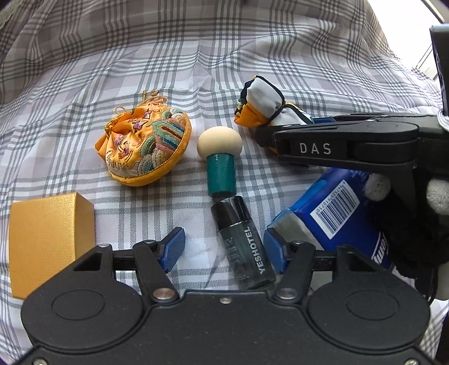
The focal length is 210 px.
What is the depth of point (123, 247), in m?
0.15
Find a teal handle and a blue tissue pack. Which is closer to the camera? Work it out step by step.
Teal handle: at (220, 164), depth ≈ 16.6 cm
Blue tissue pack: at (332, 214), depth ≈ 11.8 cm
Comparison: 11.8 < 16.6
Closer to the camera: blue tissue pack
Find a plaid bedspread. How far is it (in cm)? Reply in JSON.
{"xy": [77, 60], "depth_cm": 26.1}
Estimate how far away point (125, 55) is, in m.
0.26
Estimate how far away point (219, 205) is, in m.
0.15
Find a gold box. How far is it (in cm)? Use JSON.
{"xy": [52, 231], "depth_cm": 11.4}
